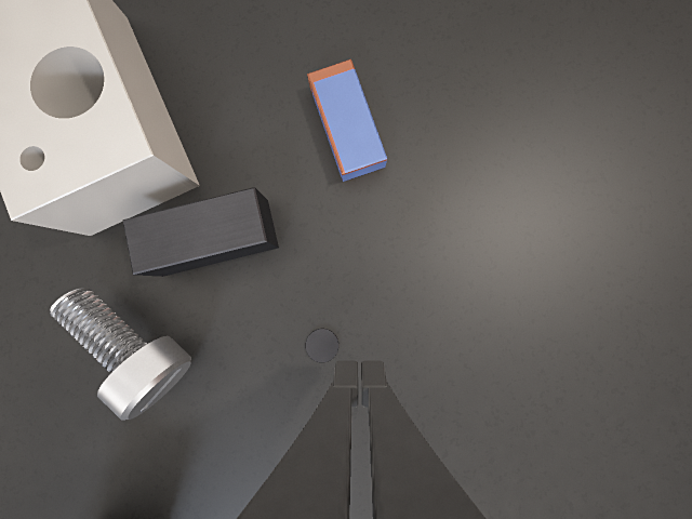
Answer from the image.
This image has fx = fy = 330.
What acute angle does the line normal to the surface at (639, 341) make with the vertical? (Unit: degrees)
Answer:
0°.
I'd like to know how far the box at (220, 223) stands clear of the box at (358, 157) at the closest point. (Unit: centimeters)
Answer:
4.3 cm.
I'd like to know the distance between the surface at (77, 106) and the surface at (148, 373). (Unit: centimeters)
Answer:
14.5 cm.
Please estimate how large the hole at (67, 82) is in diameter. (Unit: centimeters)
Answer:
3.4 cm.
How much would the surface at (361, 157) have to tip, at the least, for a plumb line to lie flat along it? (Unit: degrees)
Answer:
90°.
